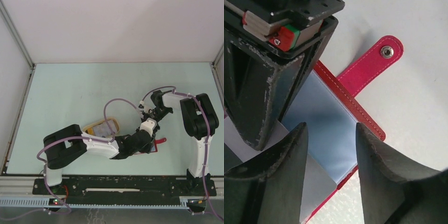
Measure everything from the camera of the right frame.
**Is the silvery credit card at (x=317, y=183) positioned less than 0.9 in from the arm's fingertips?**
no

